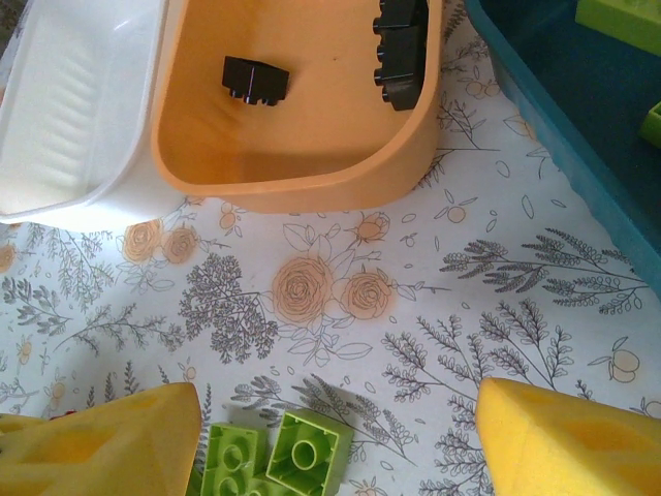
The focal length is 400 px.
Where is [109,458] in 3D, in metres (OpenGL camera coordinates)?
(-0.034, -0.032, -0.061)

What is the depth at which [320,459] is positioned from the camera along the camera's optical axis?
18.8 centimetres

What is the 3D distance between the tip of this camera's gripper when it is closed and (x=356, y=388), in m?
0.124

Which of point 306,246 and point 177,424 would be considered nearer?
point 177,424

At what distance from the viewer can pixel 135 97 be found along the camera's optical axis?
0.356 meters

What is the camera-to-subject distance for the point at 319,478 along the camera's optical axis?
18.9 centimetres

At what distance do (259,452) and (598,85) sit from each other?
0.257 m

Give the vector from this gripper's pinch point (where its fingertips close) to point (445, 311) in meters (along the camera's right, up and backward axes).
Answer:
(0.056, 0.003, -0.111)

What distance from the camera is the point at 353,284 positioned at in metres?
0.228

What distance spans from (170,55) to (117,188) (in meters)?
0.087

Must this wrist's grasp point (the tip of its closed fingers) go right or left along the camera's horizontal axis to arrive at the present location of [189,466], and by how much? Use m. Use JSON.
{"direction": "left", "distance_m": 0.033}

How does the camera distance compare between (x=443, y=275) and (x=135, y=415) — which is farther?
(x=443, y=275)

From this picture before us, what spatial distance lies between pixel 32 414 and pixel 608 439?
0.373 meters

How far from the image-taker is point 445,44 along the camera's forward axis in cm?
24.7

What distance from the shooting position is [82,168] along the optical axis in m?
0.356

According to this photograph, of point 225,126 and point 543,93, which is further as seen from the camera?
point 225,126

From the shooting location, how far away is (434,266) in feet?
0.698

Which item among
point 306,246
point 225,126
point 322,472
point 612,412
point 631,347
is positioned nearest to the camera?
point 612,412

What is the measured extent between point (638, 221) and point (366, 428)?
0.491 feet

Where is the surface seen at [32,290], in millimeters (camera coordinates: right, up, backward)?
(-260, -37, -344)

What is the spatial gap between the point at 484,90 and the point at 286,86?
0.131 metres

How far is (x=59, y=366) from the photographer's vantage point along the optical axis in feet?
1.002

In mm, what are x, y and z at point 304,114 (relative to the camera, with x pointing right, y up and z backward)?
(-20, 90, -271)

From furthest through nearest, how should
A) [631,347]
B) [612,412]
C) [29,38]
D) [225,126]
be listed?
[29,38] > [225,126] > [631,347] > [612,412]

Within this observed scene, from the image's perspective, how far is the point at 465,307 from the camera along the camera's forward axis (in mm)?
201

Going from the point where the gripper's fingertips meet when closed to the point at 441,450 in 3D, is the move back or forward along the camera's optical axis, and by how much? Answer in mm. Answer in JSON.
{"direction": "forward", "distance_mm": 94}

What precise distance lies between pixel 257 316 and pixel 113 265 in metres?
0.144
